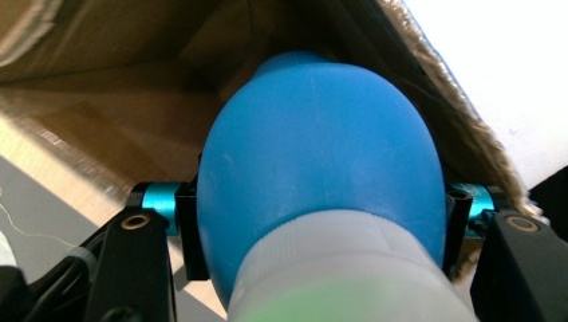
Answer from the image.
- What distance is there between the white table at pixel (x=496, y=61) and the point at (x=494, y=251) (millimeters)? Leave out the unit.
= 223
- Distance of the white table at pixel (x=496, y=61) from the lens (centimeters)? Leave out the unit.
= 22.8
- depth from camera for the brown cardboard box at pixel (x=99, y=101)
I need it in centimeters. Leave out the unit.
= 11.3
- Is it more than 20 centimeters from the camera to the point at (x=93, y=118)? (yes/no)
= No.
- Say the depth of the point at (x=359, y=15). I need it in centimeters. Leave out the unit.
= 9.2
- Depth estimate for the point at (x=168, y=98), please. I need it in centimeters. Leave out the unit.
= 16.1
